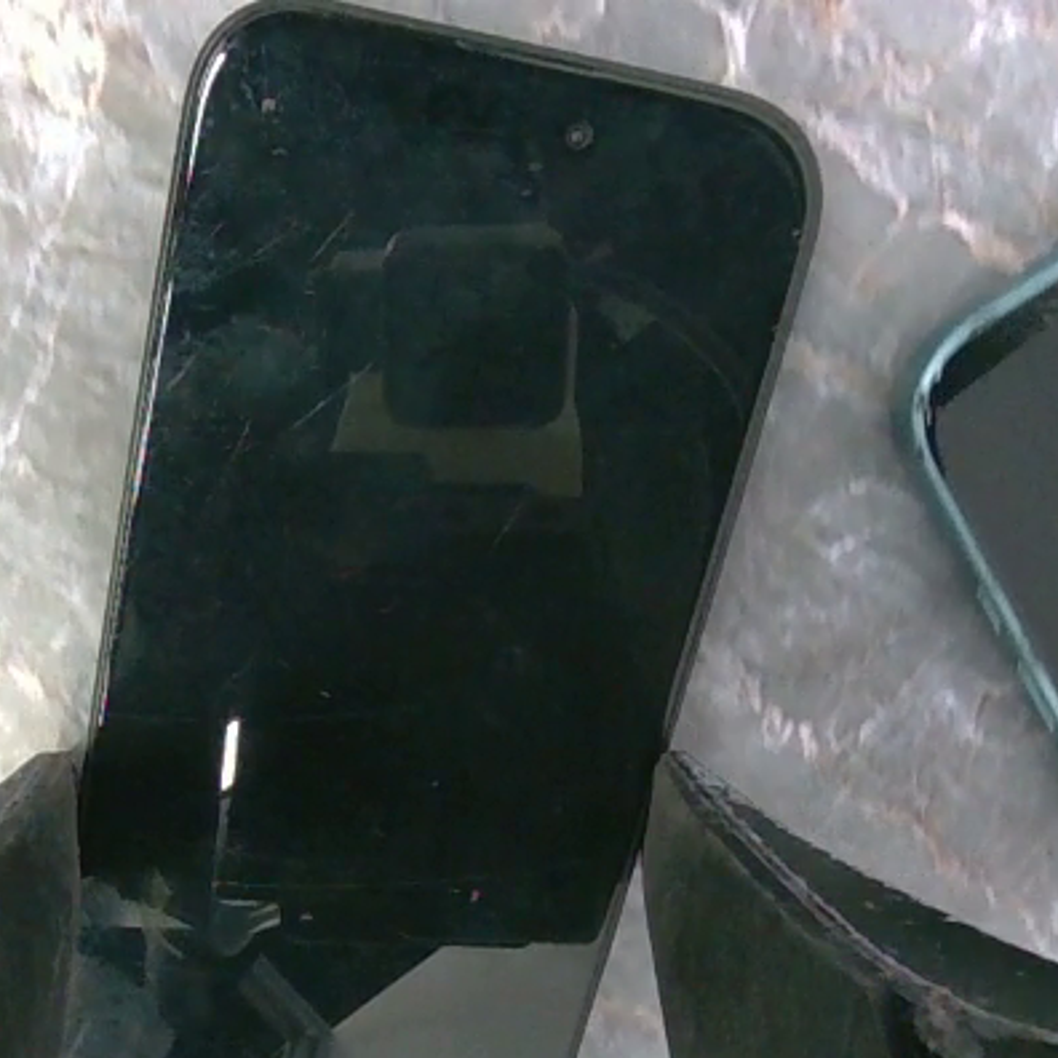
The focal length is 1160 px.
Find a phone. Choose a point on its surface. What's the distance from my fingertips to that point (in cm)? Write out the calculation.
Where the fingertips would meet: pixel (369, 775), depth ≈ 15.0 cm
Phone: pixel (492, 225), depth ≈ 13.0 cm
Ahead = object depth - fingertip depth = 13.0 - 15.0 = -2.0 cm
Right of the fingertips ≈ 1.4 cm
Down from the fingertips ≈ -6.4 cm
Distance = sqrt(ahead^2 + right^2 + down^2) = sqrt((-2.0)^2 + 1.4^2 + (-6.4)^2) = 6.8 cm
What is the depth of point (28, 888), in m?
0.12
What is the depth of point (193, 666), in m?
0.14
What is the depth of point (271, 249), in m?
0.13
